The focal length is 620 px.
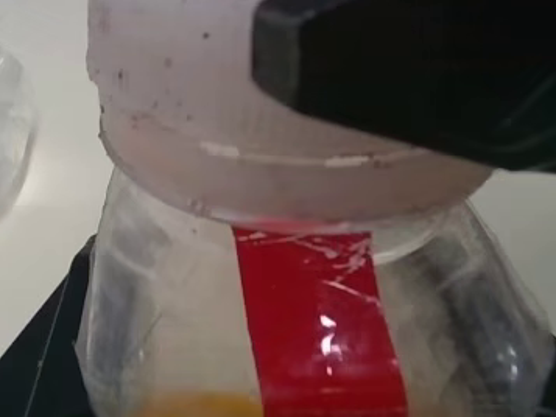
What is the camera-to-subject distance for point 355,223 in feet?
0.186

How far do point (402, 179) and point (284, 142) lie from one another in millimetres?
11

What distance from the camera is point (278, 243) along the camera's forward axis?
0.187 feet

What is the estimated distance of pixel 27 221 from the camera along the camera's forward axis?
296mm

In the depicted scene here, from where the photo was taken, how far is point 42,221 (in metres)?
0.296

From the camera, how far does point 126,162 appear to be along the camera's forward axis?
0.058 m

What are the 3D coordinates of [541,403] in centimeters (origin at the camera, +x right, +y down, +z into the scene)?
(2.5, 1.9, 6.3)

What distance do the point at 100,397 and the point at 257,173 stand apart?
27 mm

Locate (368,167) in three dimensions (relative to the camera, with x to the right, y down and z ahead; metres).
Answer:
(0.008, -0.004, 0.053)

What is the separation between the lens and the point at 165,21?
0.050 metres

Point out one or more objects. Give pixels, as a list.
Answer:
- bottle [313, 322]

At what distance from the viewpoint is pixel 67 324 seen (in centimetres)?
6.3

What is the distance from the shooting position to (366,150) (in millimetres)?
53
